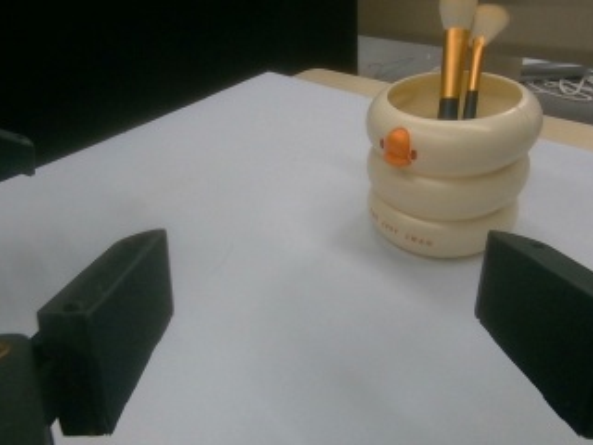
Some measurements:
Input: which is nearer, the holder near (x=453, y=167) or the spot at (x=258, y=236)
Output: holder near (x=453, y=167)
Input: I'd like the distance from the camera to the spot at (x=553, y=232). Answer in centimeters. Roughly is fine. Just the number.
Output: 28
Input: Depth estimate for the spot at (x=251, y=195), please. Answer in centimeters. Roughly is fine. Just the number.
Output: 37
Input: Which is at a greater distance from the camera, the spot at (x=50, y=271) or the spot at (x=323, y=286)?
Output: spot at (x=50, y=271)
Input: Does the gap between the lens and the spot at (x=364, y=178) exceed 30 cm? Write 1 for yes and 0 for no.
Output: 1
